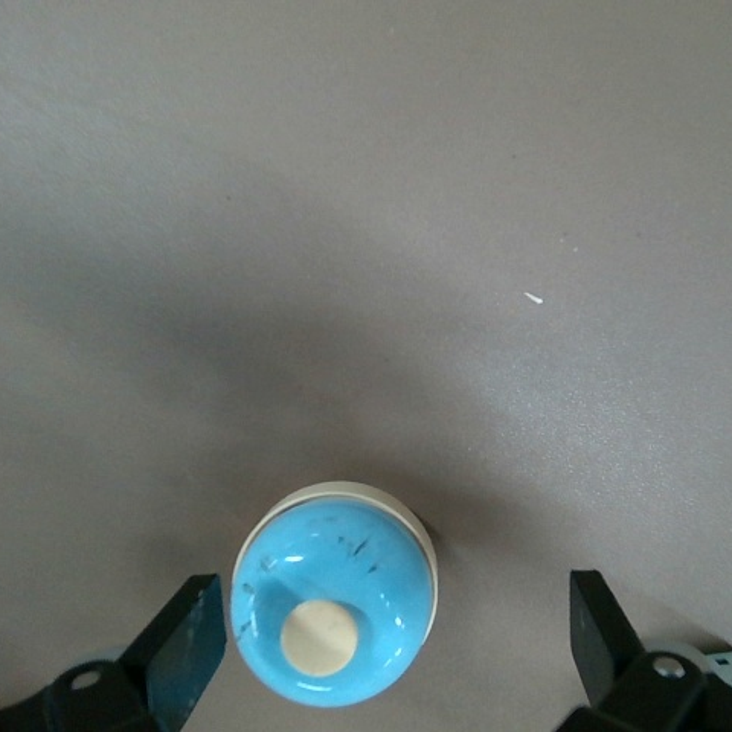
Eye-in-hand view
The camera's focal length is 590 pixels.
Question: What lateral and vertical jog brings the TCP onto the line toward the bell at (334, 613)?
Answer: 0.6 in left; 0.1 in down

